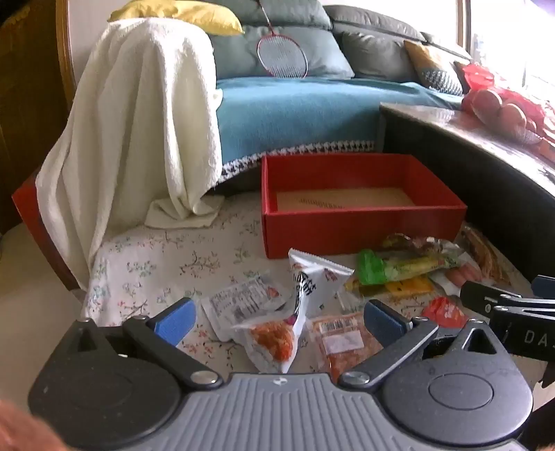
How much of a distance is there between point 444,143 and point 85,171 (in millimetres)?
609

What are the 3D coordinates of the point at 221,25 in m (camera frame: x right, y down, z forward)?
(-0.162, -0.602, 0.525)

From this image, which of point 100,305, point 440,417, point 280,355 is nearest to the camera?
point 440,417

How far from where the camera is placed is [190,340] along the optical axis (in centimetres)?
24.1

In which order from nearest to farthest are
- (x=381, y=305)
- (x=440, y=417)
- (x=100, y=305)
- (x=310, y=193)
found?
(x=440, y=417)
(x=381, y=305)
(x=100, y=305)
(x=310, y=193)

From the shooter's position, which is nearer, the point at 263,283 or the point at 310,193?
the point at 263,283

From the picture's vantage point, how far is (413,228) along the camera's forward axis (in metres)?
0.309

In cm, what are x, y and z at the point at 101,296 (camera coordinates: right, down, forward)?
(-23.5, 7.3, 27.8)

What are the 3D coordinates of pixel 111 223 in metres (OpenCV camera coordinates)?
(-0.291, -0.029, 0.381)

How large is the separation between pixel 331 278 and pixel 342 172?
10.47 inches

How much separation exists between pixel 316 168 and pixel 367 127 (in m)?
0.176

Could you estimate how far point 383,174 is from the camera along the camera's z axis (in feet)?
1.481

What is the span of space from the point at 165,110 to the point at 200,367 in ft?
1.117

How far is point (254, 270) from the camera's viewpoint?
1.041 feet

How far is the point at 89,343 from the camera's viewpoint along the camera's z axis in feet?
0.237

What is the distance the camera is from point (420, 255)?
311mm

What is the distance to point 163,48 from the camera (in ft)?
0.824

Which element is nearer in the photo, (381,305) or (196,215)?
(381,305)

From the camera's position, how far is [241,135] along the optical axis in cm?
39.3

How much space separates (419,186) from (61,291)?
788 mm

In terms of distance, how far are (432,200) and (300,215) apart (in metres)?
0.248

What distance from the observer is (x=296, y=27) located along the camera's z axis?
2.797 ft

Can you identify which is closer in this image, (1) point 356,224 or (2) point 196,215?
(1) point 356,224
